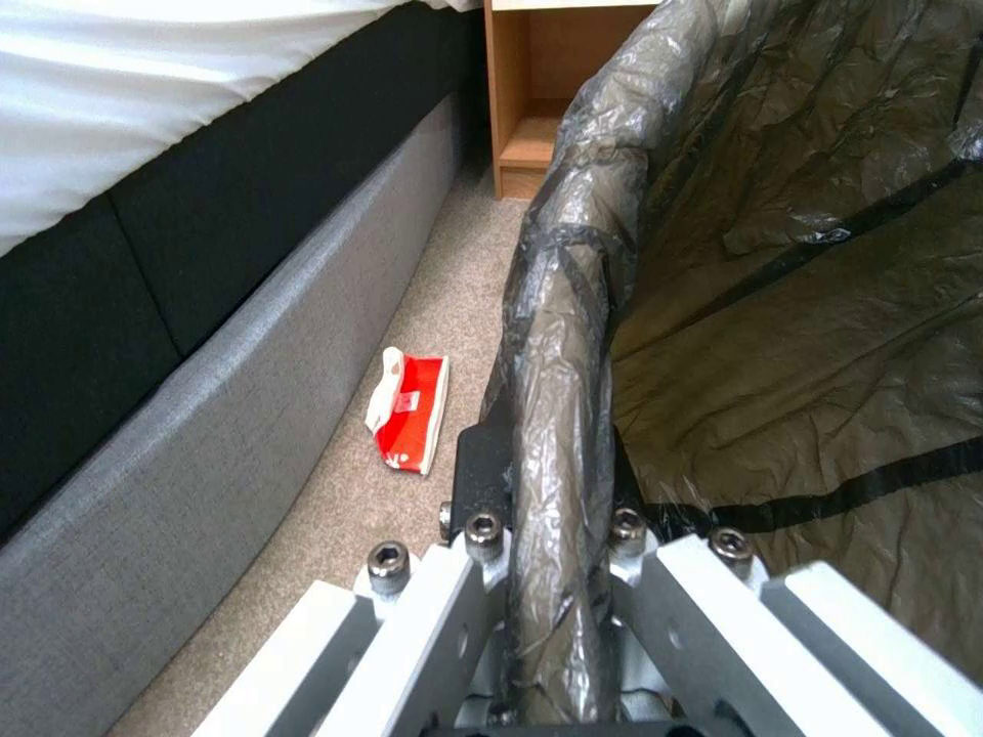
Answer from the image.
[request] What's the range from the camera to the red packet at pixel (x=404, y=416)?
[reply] From the viewpoint of this photo, the red packet at pixel (x=404, y=416) is 65.5 centimetres away.
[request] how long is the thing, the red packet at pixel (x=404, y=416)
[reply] Physically, the red packet at pixel (x=404, y=416) is about 14.0 centimetres in length.
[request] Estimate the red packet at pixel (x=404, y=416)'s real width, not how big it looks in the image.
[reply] A gripper closing on the red packet at pixel (x=404, y=416) needs an opening of about 9.5 centimetres.
